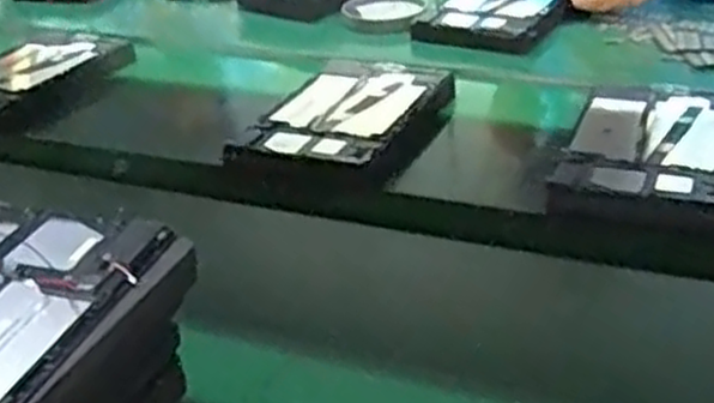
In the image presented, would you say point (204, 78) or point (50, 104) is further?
point (204, 78)

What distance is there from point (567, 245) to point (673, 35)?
1.701ft

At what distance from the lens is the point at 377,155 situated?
83.0 cm

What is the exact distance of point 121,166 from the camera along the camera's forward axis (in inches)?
35.47

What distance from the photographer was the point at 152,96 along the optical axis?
1.287 metres

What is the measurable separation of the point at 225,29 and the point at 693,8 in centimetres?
68.2

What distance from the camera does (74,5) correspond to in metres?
1.569

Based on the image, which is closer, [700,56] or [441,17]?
[700,56]

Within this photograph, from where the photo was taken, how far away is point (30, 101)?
114.1 centimetres

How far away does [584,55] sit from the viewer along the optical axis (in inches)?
45.69

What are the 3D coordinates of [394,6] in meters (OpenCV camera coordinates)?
(0.053, -0.275, 1.260)

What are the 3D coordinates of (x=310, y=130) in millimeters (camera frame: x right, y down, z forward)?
(-46, -71, 891)

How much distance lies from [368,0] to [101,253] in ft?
2.991

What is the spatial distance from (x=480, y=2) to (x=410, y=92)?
0.366 m

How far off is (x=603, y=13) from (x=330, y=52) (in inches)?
15.21

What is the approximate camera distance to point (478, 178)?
1.339 m

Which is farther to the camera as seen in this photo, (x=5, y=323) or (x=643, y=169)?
(x=643, y=169)

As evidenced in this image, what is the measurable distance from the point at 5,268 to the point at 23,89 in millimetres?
754

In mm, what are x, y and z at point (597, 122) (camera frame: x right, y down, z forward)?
(241, -79, 895)

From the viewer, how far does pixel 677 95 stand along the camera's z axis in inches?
36.39

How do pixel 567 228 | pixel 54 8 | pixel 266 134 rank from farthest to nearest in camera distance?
1. pixel 54 8
2. pixel 266 134
3. pixel 567 228

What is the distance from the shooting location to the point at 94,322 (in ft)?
1.335

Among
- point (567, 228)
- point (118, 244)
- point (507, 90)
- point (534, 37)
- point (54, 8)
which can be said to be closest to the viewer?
point (118, 244)
